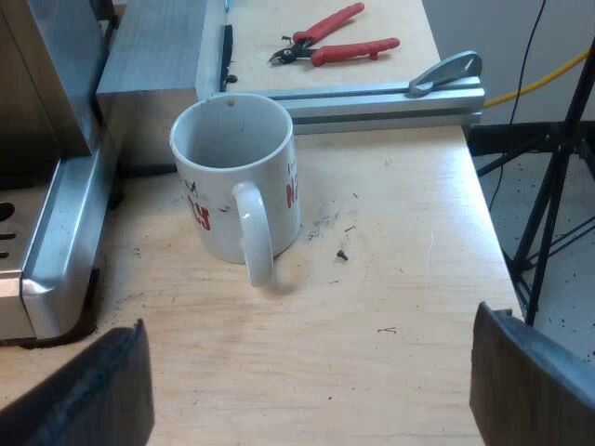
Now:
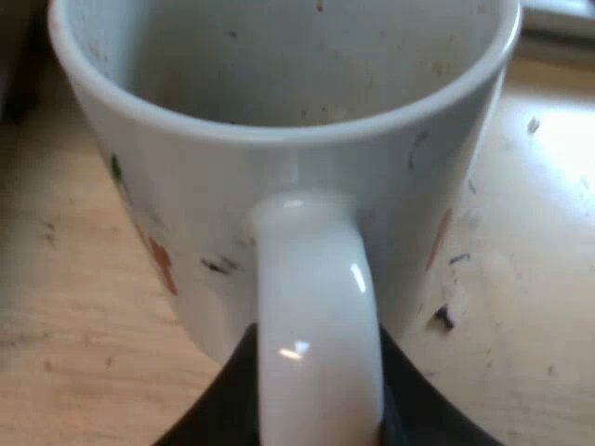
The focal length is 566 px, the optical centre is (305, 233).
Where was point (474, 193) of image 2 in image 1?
[357, 197]
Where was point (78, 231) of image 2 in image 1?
[151, 249]
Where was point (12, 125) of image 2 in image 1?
[112, 209]
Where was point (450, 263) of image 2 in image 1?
[345, 231]
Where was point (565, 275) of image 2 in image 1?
[409, 226]
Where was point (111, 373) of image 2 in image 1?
[174, 305]
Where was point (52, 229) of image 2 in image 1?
[138, 250]
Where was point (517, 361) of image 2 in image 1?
[382, 269]
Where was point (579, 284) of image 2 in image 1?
[417, 229]
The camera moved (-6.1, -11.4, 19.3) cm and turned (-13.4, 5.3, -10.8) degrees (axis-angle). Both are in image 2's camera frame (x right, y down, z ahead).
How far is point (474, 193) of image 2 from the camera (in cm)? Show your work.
Match in image 1: (357, 197)
Lens distortion: small
Without the rotation = (357, 197) rotated by (13.4, -5.3, 10.8) degrees = (324, 67)
Disparity in x = 324 - 474 = -150 px
Pixels from centre = 324 - 305 = 19 px
Depth = (focal length * move right - pixels from centre * move ahead) / disparity = (566 * (-6.1) - 19 * 19.3) / (-150) = (-3452.6 - 366.7) / (-150) = -3819.3 / (-150) = 25.5 cm
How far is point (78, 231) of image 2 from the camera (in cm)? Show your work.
Match in image 1: (151, 249)
Lens distortion: small
Without the rotation = (151, 249) rotated by (13.4, -5.3, 10.8) degrees = (101, 78)
Disparity in y = 78 - 231 = -153 px
Pixels from centre = 78 - 233 = -155 px
Depth = (focal length * move down - pixels from centre * move ahead) / disparity = (566 * (-11.4) - (-155) * 19.3) / (-153) = (-6452.4 - (-2991.5)) / (-153) = -3460.9 / (-153) = 22.6 cm
